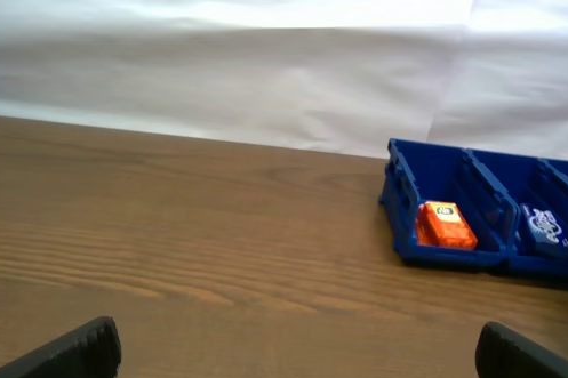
(1) How far is the blue-and-white candy at x=546, y=226 from my fingertips, in meters? Tell me briefly.
Solution: The fingertips are 0.393 m from the blue-and-white candy at x=546, y=226.
(2) How far would the fingers have to move in a straight line to touch the tray at x=397, y=206, in meters? Tell me briefly.
Solution: The tray at x=397, y=206 is 0.342 m away.
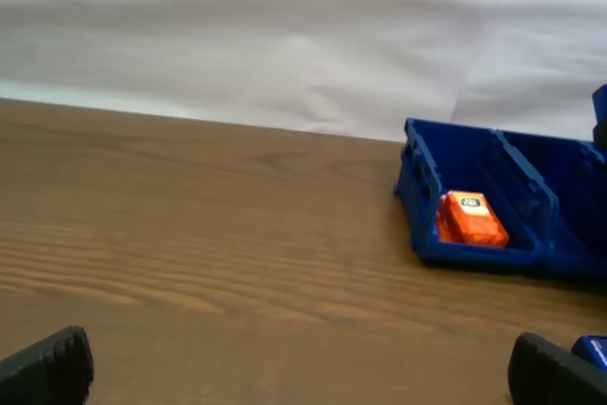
(3) How far is the tray at x=548, y=217 from my fingertips, in meters? Tell me briefly.
Solution: The fingertips are 0.336 m from the tray at x=548, y=217.
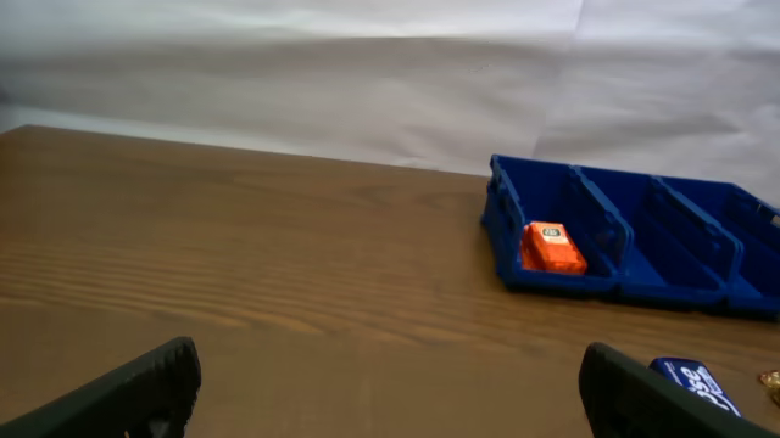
(4) How far is the tray at x=731, y=279 from my fingertips, in meters? Tell me briefly.
Solution: The fingertips are 0.408 m from the tray at x=731, y=279.
